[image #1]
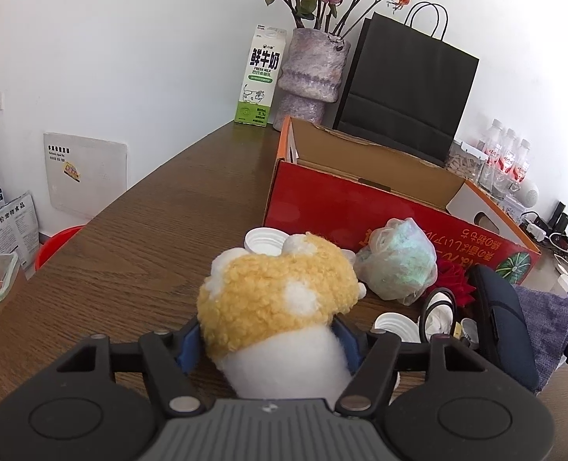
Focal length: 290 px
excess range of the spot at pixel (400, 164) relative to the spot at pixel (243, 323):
324mm
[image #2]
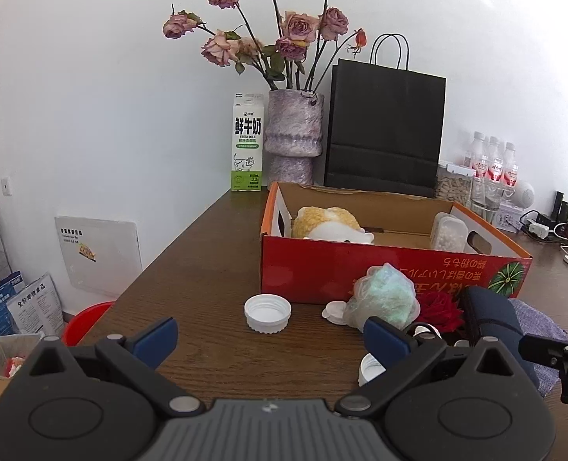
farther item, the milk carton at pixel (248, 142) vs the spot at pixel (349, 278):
the milk carton at pixel (248, 142)
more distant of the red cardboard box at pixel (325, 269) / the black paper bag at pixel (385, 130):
the black paper bag
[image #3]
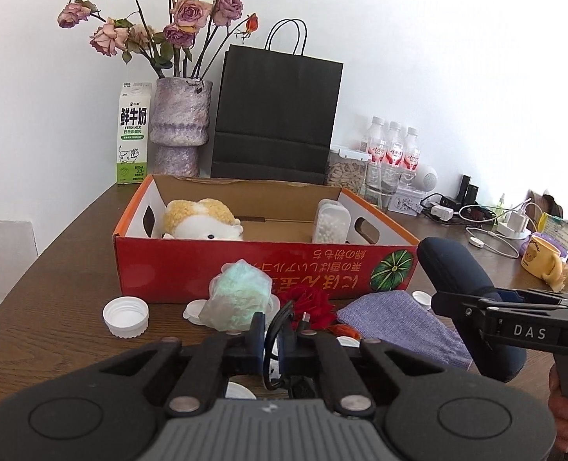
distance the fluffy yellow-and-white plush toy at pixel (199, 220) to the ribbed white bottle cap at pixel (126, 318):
144mm
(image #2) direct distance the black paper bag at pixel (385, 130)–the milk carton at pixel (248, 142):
309mm
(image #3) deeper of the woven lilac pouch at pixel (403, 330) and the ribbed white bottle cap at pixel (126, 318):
the woven lilac pouch
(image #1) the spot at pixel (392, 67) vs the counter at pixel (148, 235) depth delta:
288mm
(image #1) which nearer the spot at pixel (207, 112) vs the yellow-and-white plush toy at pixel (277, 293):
the yellow-and-white plush toy at pixel (277, 293)
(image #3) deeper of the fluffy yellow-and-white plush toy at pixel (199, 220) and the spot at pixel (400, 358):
the fluffy yellow-and-white plush toy at pixel (199, 220)
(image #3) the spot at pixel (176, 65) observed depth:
492mm
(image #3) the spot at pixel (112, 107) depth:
597mm
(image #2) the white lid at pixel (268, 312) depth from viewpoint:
246mm
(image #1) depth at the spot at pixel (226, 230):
255mm
